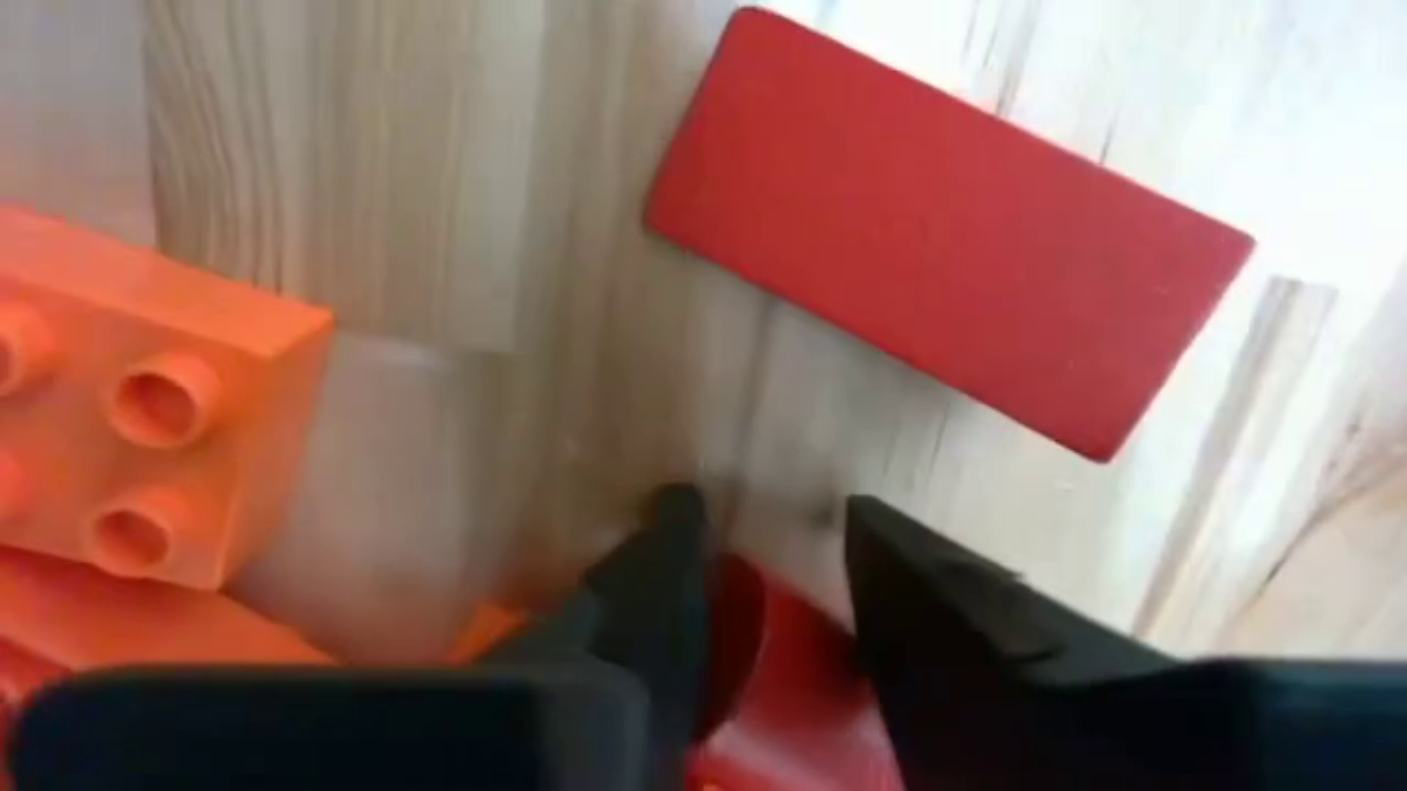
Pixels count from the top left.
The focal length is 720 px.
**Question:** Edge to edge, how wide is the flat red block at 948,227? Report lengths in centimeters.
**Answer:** 2.8 centimeters

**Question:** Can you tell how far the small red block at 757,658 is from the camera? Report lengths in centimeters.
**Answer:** 8.6 centimeters

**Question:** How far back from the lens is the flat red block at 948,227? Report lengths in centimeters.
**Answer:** 8.0 centimeters

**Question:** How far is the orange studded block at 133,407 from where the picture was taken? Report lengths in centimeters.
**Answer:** 7.1 centimeters

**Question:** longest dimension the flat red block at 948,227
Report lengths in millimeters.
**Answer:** 63 millimeters

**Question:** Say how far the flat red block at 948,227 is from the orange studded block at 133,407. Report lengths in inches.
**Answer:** 3.5 inches

